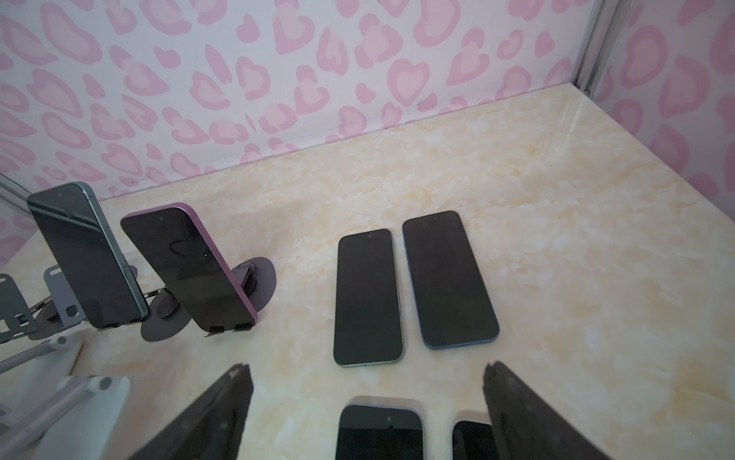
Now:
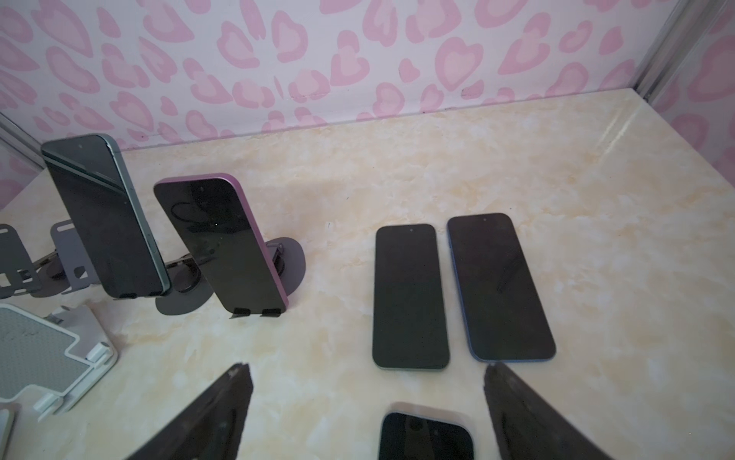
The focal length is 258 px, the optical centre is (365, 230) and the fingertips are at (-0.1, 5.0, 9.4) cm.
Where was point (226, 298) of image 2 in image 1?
[200, 318]
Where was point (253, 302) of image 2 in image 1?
[225, 320]
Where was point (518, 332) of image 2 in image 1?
[466, 318]
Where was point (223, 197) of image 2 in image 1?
[182, 225]
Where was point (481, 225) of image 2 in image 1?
[432, 224]
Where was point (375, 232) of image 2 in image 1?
[338, 242]
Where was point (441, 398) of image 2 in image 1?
[396, 387]
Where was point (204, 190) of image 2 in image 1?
[164, 220]
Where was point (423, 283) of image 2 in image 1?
[380, 284]
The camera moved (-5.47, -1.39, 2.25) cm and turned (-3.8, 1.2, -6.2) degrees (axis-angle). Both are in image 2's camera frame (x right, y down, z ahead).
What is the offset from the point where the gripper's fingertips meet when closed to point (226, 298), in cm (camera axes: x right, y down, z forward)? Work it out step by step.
In image 1: (200, 318)
Lens distortion: small
Without the rotation = (200, 318) rotated by (3.8, -1.2, 6.2) degrees = (188, 282)
Shift in x = 188 - 226 = -38 px
Pixels from centre = 188 - 365 = -177 px
Depth = (focal length * move right - pixels from centre * move ahead) / shift = (258 * (-5.47) - (-177) * 2.25) / (-38) = (-1411.26 - (-398.25)) / (-38) = -1013.01 / (-38) = 26.7 cm
Right of the camera ~ -14.5 cm
Down from the camera ~ 6.5 cm
Offset = (right, down, depth) - fingertips = (-14.5, 6.5, 26.7) - (-0.1, 5.0, 9.4) = (-14.4, 1.5, 17.3) cm
Between the fingers? no
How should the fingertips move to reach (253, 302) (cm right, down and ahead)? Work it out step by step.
In image 1: (225, 320)
Lens distortion: small
Without the rotation = (225, 320) rotated by (3.8, -1.2, 6.2) degrees = (213, 287)
Shift in x = 213 - 253 = -40 px
Pixels from centre = 213 - 365 = -152 px
Depth = (focal length * move right - pixels from centre * move ahead) / shift = (258 * (-5.47) - (-152) * 2.25) / (-40) = (-1411.26 - (-342)) / (-40) = -1069.26 / (-40) = 26.7 cm
Right of the camera ~ -11.6 cm
Down from the camera ~ 7.0 cm
Offset = (right, down, depth) - fingertips = (-11.6, 7.0, 26.7) - (-0.1, 5.0, 9.4) = (-11.5, 2.0, 17.3) cm
Between the fingers? no
